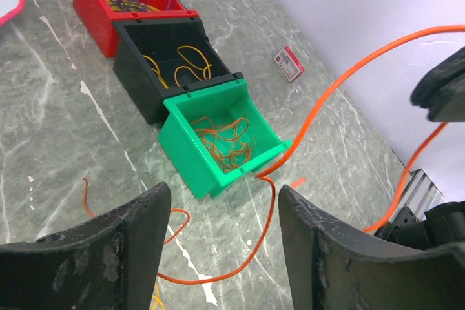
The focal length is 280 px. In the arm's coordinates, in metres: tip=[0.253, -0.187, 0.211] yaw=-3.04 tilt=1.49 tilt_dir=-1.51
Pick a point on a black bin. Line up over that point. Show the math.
Black bin: pixel (152, 38)
Where the gripper would land: (138, 264)
Offset right in the picture ~ -0.053 m, ignoring height (the point only appears right of the landing spot because of the viewpoint)
Offset up in the picture ~ 0.283 m
Picture right, in the arm's axes = (cos(yaw), sin(yaw)) = (cos(-3.04), sin(-3.04)) = (-0.995, -0.101)
Picture up, in the arm's axes = (-sin(yaw), cos(yaw)) = (0.101, -0.995)
Move = offset right * picture right + offset up * picture up = -0.053 * (-0.995, -0.101) + 0.283 * (0.101, -0.995) = (0.081, -0.276) m
Target = tip + move = (0.253, -0.187) + (0.081, -0.276) = (0.334, -0.463) m
Length of the move = sqrt(0.081**2 + (-0.276)**2) = 0.288 m
Lined up already (within 0.02 m)? 0.288 >= 0.02, so no
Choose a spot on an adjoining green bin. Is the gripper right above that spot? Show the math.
Adjoining green bin: pixel (221, 103)
Where the gripper would land: (138, 264)
Offset right in the picture ~ 0.062 m
Offset up in the picture ~ 0.223 m
Picture right, in the arm's axes = (cos(yaw), sin(yaw)) = (cos(-3.04), sin(-3.04)) = (-0.995, -0.101)
Picture up, in the arm's axes = (-sin(yaw), cos(yaw)) = (0.101, -0.995)
Move = offset right * picture right + offset up * picture up = 0.062 * (-0.995, -0.101) + 0.223 * (0.101, -0.995) = (-0.039, -0.228) m
Target = tip + move = (0.253, -0.187) + (-0.039, -0.228) = (0.214, -0.415) m
Length of the move = sqrt((-0.039)**2 + (-0.228)**2) = 0.231 m
Lined up (within 0.02 m)? 0.231 >= 0.02, so no
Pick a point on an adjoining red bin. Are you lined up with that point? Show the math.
Adjoining red bin: pixel (97, 15)
Where the gripper would land: (138, 264)
Offset right in the picture ~ -0.124 m
Offset up in the picture ~ 0.283 m
Picture right, in the arm's axes = (cos(yaw), sin(yaw)) = (cos(-3.04), sin(-3.04)) = (-0.995, -0.101)
Picture up, in the arm's axes = (-sin(yaw), cos(yaw)) = (0.101, -0.995)
Move = offset right * picture right + offset up * picture up = -0.124 * (-0.995, -0.101) + 0.283 * (0.101, -0.995) = (0.152, -0.269) m
Target = tip + move = (0.253, -0.187) + (0.152, -0.269) = (0.405, -0.456) m
Length of the move = sqrt(0.152**2 + (-0.269)**2) = 0.309 m
Lined up (within 0.02 m)? 0.309 >= 0.02, so no
